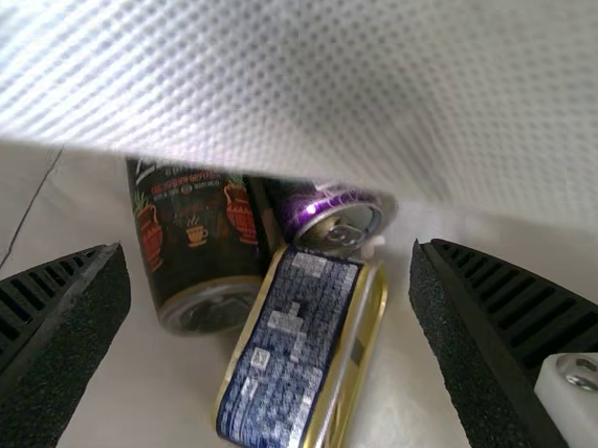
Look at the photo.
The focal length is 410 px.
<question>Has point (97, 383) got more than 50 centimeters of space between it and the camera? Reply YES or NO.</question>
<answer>NO</answer>
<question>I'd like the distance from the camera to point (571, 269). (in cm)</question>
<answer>22.8 centimeters</answer>
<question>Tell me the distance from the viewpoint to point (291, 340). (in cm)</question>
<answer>17.6 centimeters</answer>
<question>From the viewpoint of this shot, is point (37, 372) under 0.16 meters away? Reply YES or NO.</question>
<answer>YES</answer>
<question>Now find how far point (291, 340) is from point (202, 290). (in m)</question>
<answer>0.046 meters</answer>
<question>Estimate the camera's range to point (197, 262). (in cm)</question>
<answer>19.1 centimeters</answer>
